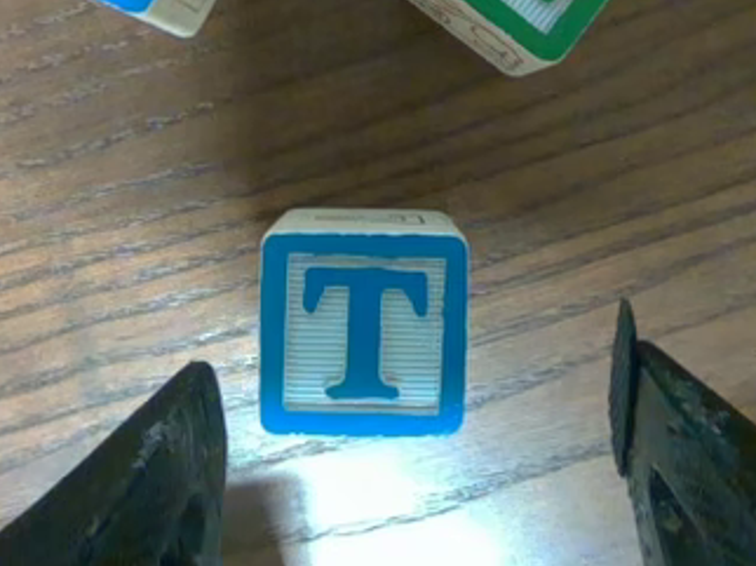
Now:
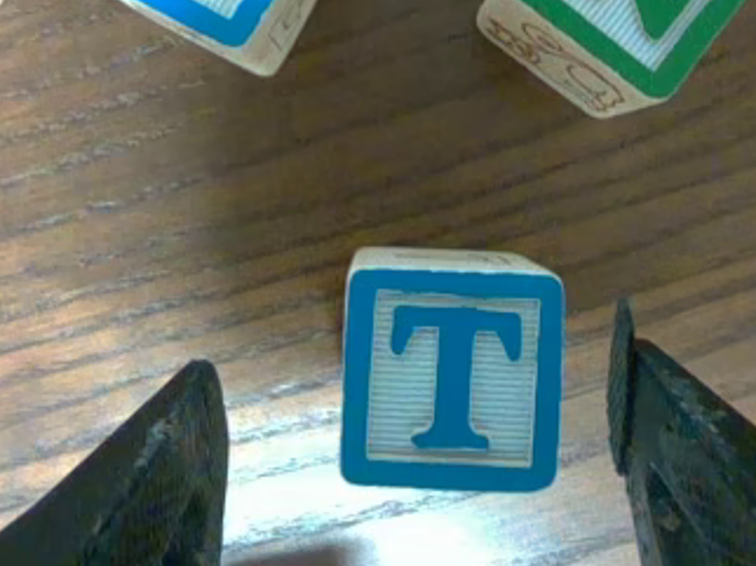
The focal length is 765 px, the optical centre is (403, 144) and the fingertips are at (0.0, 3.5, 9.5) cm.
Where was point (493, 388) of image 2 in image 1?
[402, 342]
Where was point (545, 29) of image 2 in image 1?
out of view
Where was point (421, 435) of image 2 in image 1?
[335, 388]
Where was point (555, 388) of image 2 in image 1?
[461, 341]
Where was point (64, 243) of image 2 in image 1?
out of view
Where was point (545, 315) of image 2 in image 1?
[451, 274]
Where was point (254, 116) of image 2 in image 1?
[176, 76]
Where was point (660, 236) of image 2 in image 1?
[572, 190]
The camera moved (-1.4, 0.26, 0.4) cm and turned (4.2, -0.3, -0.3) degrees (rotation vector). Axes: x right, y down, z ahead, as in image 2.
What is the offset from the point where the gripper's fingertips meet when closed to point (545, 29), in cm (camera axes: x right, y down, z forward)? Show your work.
Same point in image 1: out of view, so can't triangulate
Estimated depth ≈ 11.0 cm
Right of the camera = (x - centre x) × depth / focal length = (545 - 403) × 11.0 / 765 = 2.0 cm
Down from the camera = (y - centre y) × depth / focal length = (29 - 144) × 11.0 / 765 = -1.7 cm
From the fingertips = (right, down, depth) - fingertips = (2.0, -1.7, 11.0) - (0.0, 3.5, 9.5) = (2.0, -5.2, 1.5) cm
Between the fingers? no
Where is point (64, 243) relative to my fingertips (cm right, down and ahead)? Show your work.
Same point in image 1: out of view, so can't triangulate
Estimated depth ≈ 13.3 cm
Right of the camera = (x - centre x) × depth / focal length = (64 - 403) × 13.3 / 765 = -5.9 cm
Down from the camera = (y - centre y) × depth / focal length = (243 - 144) × 13.3 / 765 = 1.7 cm
From the fingertips = (right, down, depth) - fingertips = (-5.9, 1.7, 13.3) - (0.0, 3.5, 9.5) = (-5.9, -1.8, 3.8) cm
Between the fingers? no
